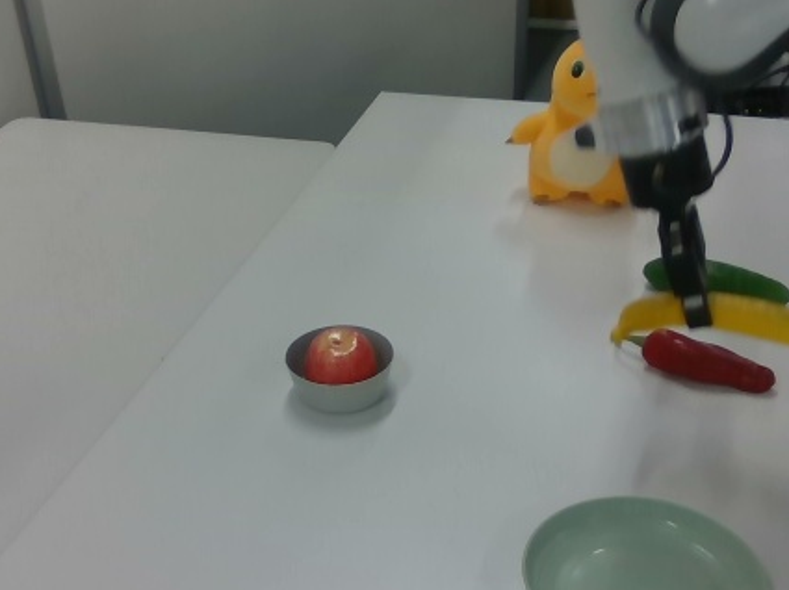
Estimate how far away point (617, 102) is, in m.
0.973
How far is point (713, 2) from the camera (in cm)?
82.2
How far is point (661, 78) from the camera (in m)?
0.951
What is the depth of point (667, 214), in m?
1.003
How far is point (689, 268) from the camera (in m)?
0.998
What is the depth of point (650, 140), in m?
0.972
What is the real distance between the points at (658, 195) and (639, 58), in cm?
12.2
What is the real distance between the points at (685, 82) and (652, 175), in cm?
12.5
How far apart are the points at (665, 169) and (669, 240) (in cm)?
6.3
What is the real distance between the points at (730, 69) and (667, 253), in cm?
19.1
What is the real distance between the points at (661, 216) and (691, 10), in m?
0.217
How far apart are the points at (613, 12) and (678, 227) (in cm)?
19.7
